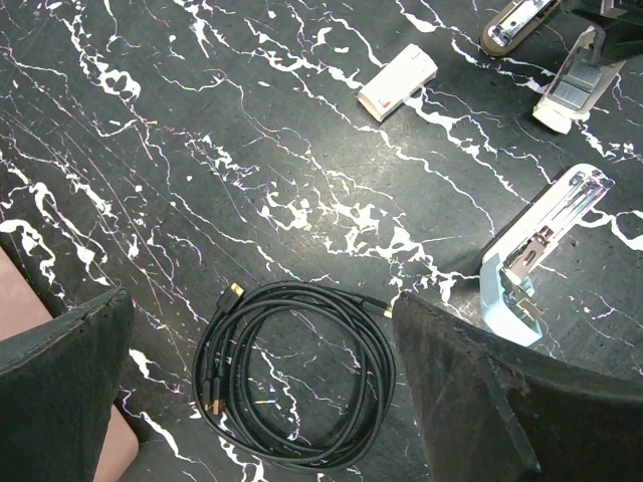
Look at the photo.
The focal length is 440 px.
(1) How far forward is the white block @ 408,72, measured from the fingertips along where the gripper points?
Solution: 22.7 cm
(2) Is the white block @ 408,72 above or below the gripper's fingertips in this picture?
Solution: Above
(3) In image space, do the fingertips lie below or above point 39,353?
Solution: Above
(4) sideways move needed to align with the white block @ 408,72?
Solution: Right: 10.8 cm
